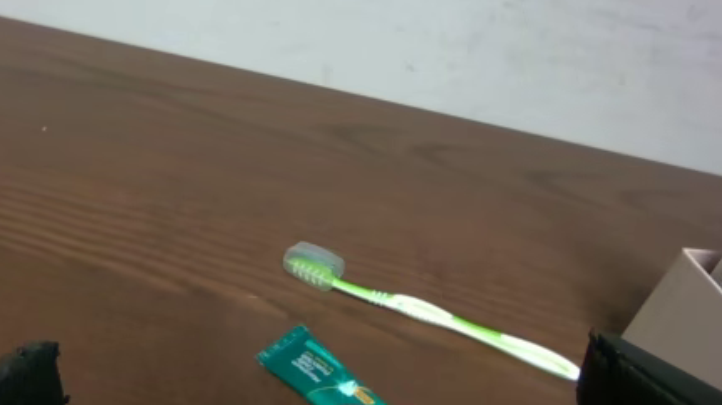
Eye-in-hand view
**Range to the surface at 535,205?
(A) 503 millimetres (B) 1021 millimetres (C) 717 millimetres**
(A)

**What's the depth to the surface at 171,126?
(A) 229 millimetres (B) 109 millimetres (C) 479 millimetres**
(C)

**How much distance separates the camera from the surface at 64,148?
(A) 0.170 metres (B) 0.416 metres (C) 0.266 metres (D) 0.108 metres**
(B)

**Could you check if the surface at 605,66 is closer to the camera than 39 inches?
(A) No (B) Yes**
(B)

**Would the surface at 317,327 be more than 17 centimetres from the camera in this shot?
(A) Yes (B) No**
(A)

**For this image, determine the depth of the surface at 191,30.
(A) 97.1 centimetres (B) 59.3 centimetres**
(B)

